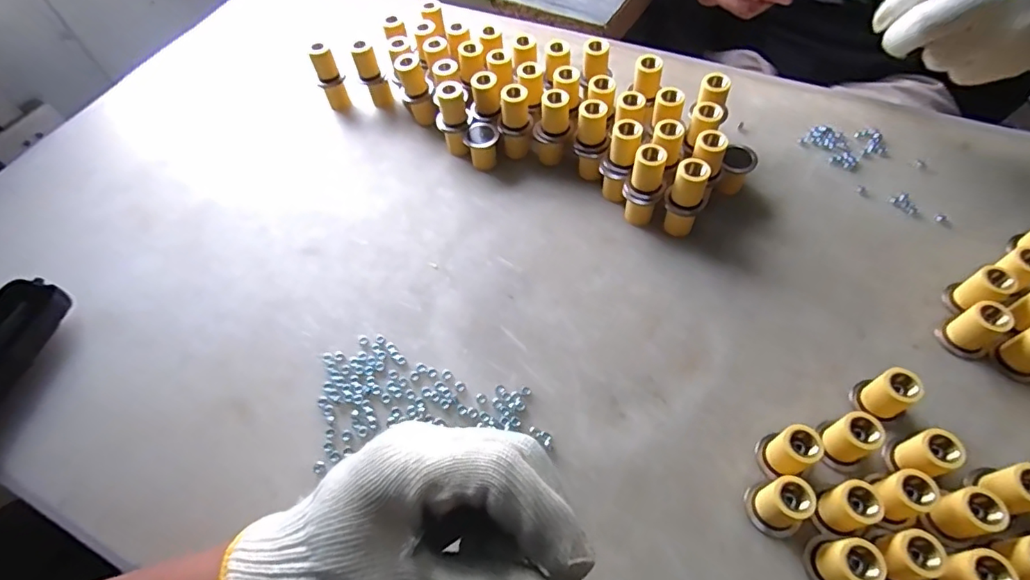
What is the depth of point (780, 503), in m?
0.279
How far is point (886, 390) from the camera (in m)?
0.312
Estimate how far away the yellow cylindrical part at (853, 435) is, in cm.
30.9
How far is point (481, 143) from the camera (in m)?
0.443
